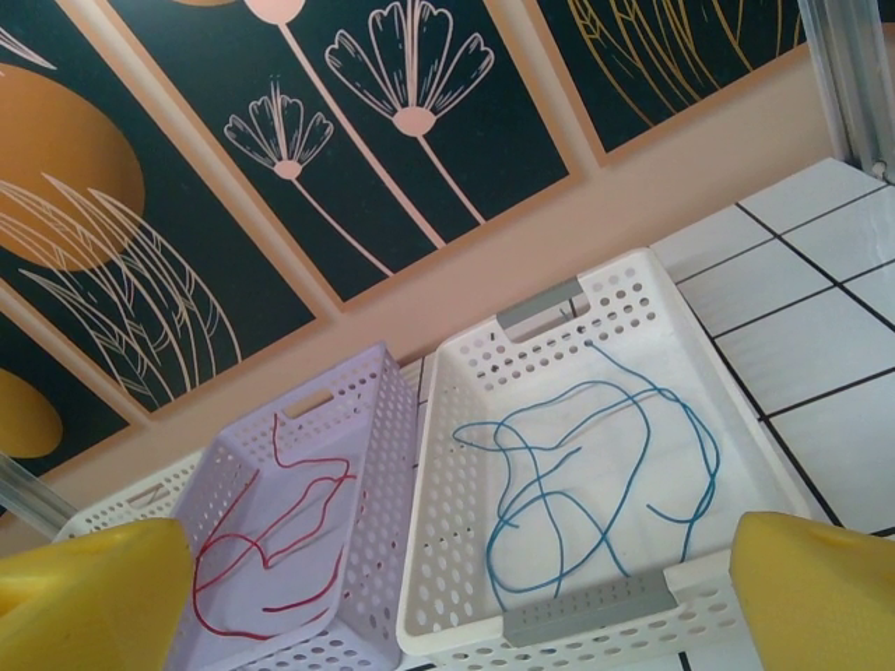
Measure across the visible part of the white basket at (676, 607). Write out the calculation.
True size: about 21.0 cm
Edges: (403, 578), (749, 410)
Size in pixels = sqrt((749 - 403)^2 + (578 - 410)^2) = 385 px
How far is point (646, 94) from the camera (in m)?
0.56
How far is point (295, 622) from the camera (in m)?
0.46
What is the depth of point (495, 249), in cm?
64.6
